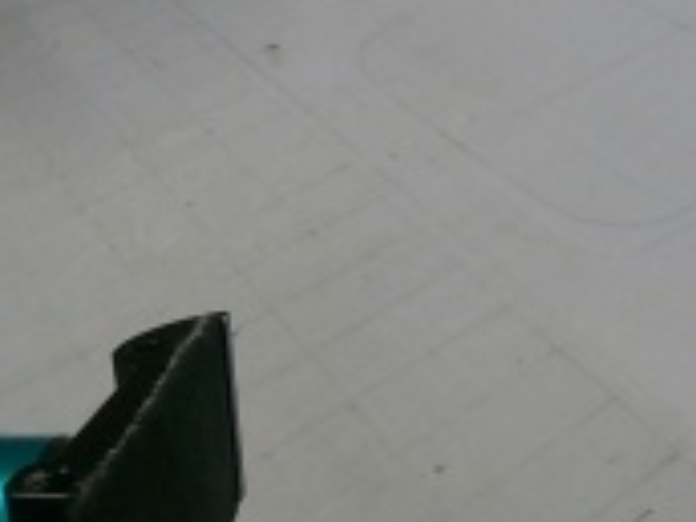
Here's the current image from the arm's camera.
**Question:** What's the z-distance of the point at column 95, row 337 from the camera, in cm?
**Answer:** around 23.8 cm

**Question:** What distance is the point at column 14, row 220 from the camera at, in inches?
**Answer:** around 11.1 in

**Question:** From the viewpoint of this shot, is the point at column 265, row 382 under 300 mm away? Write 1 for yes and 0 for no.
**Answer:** 1

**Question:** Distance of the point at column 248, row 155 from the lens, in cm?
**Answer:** around 28.8 cm

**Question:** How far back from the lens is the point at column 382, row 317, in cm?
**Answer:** around 22.6 cm

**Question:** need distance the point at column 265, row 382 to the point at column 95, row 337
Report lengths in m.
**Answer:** around 0.052 m

